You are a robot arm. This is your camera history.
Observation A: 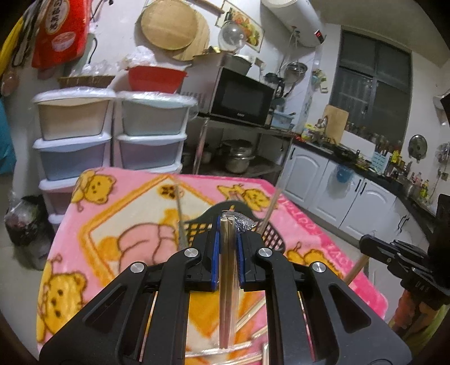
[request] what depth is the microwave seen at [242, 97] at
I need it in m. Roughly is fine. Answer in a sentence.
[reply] Measured from the camera, the microwave seen at [242, 97] is 0.9 m away.
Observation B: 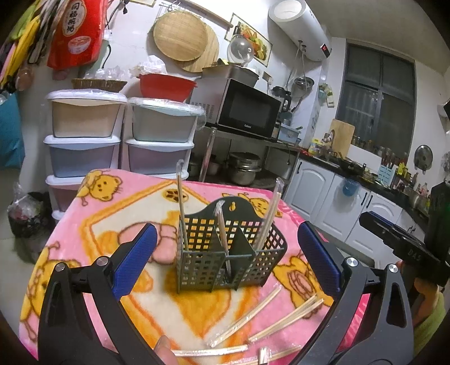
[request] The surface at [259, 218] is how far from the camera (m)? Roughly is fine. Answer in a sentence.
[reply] Along the camera's viewing axis, the surface at [259, 218] is 0.3 m out.
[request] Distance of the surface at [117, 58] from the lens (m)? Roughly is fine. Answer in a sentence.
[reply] The range from the camera to the surface at [117, 58] is 0.6 m.
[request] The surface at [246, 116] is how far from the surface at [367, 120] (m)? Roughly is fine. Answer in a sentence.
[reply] Taking depth into account, the surface at [367, 120] and the surface at [246, 116] are 2.0 m apart.
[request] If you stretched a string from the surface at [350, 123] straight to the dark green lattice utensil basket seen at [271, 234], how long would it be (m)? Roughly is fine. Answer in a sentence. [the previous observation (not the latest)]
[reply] Between the surface at [350, 123] and the dark green lattice utensil basket seen at [271, 234], the distance is 2.2 m.
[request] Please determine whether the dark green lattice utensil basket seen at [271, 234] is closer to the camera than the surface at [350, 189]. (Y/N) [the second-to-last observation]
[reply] Y
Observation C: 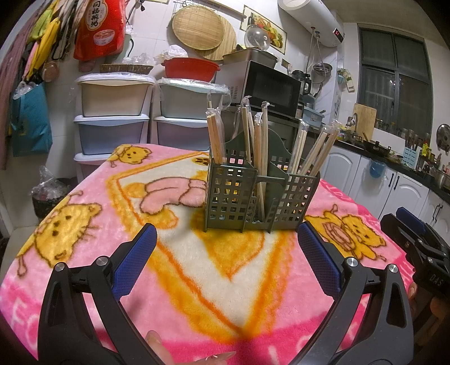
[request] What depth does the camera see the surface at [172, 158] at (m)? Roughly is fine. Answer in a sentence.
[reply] Along the camera's viewing axis, the surface at [172, 158] is 0.6 m out.
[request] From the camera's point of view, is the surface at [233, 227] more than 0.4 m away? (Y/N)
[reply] N
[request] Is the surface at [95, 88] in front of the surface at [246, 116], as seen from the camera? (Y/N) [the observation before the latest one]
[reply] Y
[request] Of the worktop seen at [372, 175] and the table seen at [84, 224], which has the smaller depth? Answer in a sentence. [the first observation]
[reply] The nearer to the camera, of the worktop seen at [372, 175] and the table seen at [84, 224], is the table.
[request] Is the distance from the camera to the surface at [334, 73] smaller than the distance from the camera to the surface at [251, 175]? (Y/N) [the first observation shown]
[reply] N
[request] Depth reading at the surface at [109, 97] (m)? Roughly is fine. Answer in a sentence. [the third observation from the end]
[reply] Looking through the camera, the surface at [109, 97] is about 0.5 m away.
